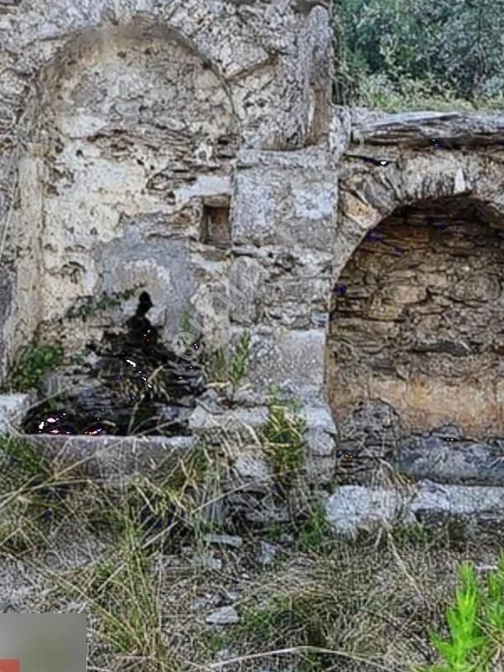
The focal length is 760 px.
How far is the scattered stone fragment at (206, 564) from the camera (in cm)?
207.6
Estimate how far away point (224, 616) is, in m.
1.732
